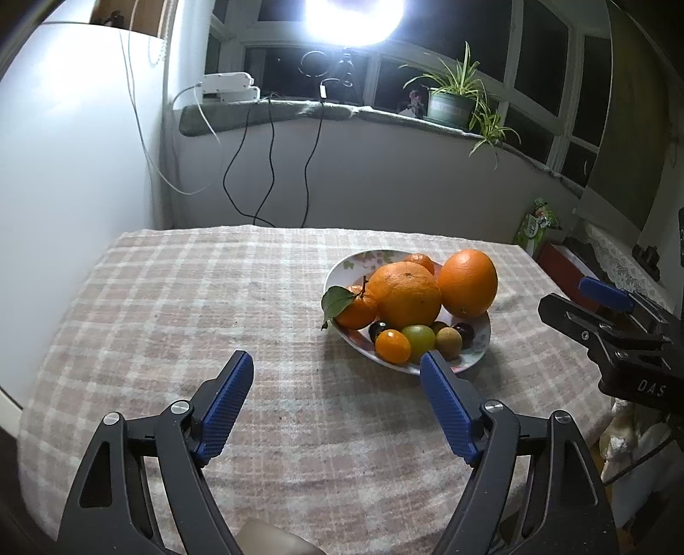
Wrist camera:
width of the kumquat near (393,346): 3.0 cm.
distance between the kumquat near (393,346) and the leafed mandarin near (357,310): 4.1 cm.
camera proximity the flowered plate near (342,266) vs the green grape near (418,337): The green grape.
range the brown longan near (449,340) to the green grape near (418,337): 3.1 cm.
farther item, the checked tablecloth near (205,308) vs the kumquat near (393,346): The checked tablecloth.
